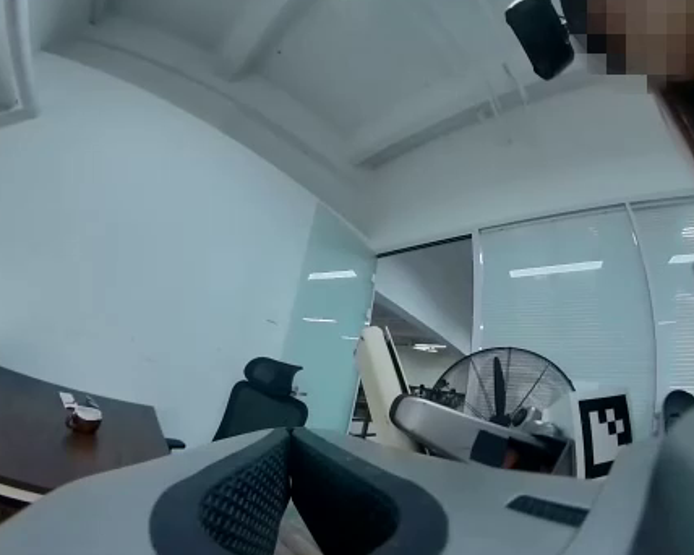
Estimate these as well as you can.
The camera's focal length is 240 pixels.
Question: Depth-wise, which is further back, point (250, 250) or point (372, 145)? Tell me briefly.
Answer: Point (372, 145), I'd say.

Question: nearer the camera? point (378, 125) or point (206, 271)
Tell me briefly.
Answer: Point (206, 271).

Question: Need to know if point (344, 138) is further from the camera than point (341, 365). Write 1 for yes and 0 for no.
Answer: 1

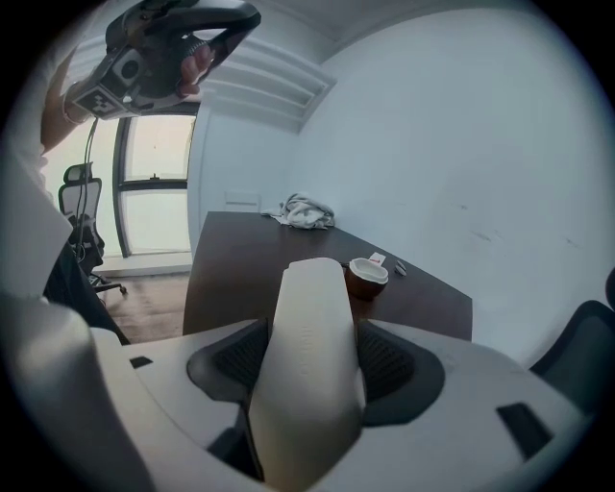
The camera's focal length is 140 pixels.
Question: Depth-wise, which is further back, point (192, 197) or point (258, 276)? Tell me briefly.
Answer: Point (192, 197), I'd say.

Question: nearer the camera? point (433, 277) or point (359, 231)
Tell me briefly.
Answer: Point (433, 277).

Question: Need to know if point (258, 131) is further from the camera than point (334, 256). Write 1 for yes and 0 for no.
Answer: 1

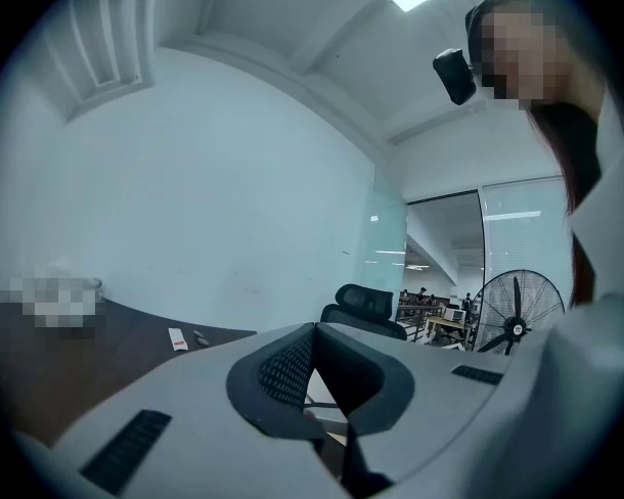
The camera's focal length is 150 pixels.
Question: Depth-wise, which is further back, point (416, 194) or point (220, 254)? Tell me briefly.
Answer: Point (416, 194), I'd say.

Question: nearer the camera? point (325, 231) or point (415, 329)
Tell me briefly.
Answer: Point (325, 231).

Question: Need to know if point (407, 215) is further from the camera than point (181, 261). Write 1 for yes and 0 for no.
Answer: 1

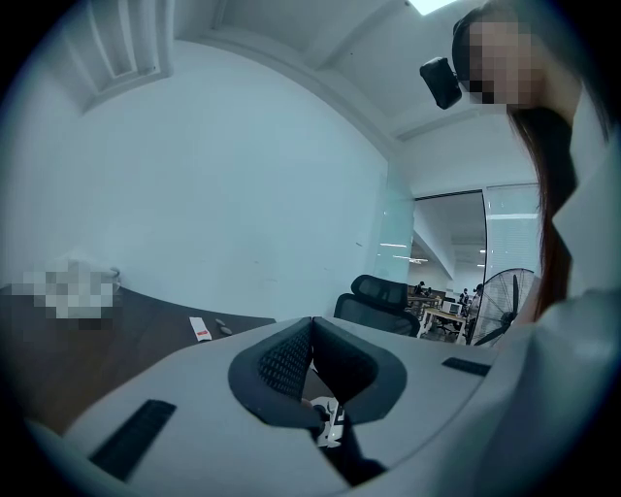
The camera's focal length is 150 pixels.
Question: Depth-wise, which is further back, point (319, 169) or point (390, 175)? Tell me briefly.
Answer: Point (390, 175), I'd say.

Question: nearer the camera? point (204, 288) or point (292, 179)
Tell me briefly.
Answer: Point (204, 288).

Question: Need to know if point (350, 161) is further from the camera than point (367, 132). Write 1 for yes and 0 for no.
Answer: 0

